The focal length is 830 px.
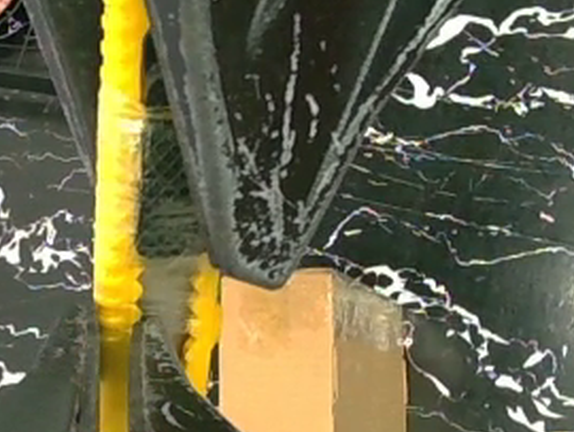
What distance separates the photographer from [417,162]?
0.553 m

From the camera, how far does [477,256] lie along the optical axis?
1.738 feet

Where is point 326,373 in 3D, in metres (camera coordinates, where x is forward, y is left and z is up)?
(0.356, -0.015, -0.066)

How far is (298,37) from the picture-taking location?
0.377 ft

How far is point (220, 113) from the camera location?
0.359 feet

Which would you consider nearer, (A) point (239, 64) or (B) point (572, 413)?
(A) point (239, 64)

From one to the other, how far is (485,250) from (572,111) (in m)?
0.096

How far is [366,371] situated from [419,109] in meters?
0.207

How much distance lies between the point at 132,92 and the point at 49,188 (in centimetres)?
53.6

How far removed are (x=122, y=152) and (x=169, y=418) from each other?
1.98 inches

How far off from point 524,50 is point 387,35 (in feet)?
1.469

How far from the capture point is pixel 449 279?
0.532 meters

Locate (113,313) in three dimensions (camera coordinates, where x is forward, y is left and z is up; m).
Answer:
(0.139, 0.030, -0.017)

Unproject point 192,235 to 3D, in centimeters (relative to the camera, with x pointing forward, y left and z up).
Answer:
(14.1, 1.6, -0.3)

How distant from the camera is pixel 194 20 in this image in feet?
0.334

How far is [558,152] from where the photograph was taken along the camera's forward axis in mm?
529

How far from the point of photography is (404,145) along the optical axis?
55.8cm

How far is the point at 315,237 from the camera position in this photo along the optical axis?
56.3 cm

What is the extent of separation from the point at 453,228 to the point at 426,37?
422 millimetres
